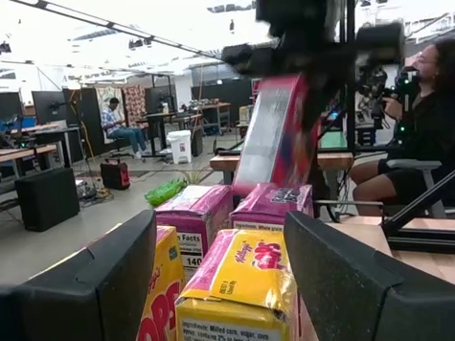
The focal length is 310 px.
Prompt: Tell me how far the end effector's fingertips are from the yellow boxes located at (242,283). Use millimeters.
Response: The yellow boxes located at (242,283) is 29mm away.

